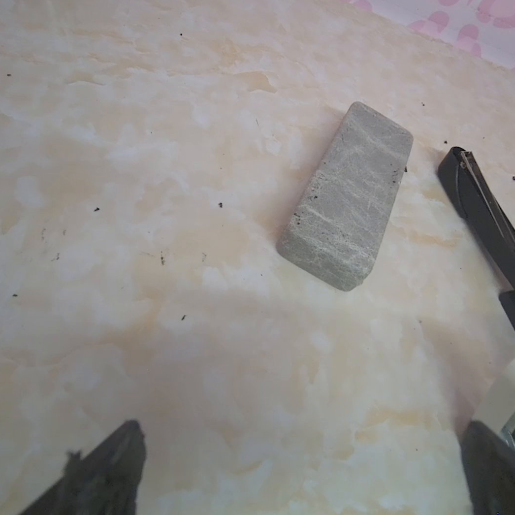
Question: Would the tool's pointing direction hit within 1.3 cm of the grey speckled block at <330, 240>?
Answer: No

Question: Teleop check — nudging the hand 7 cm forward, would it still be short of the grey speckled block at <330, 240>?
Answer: Yes

